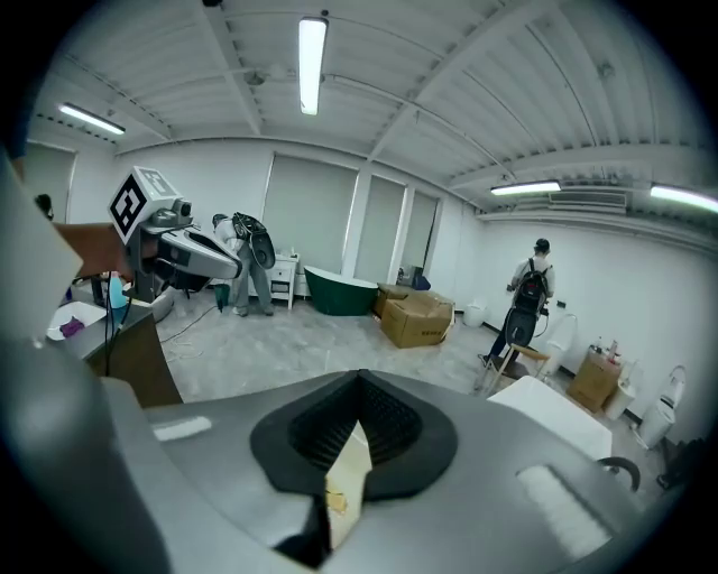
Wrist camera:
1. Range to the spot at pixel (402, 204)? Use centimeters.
333.9
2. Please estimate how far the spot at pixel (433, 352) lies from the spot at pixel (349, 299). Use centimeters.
150.7
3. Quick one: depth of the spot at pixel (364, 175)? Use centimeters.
289.3
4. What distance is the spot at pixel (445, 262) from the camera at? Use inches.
149.5
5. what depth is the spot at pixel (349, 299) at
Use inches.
108.8
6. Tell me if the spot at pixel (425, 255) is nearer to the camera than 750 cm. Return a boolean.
true
